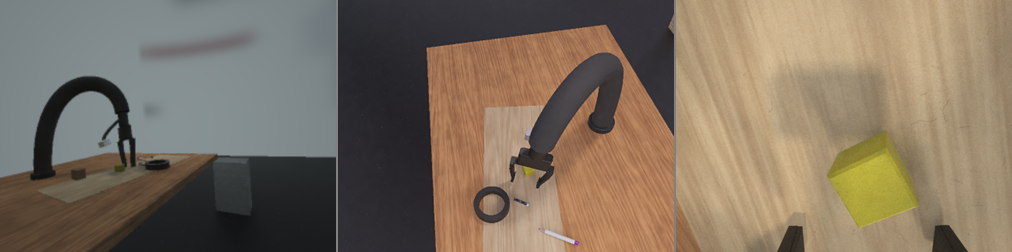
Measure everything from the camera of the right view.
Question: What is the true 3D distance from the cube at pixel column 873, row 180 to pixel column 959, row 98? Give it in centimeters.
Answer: Approx. 5.7 cm.

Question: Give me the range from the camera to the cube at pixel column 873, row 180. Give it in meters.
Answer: Approx. 0.089 m.

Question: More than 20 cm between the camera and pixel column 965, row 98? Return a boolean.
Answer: False

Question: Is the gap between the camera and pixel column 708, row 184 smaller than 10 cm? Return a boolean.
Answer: False

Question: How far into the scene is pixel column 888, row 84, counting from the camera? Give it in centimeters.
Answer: Approx. 10.6 cm.

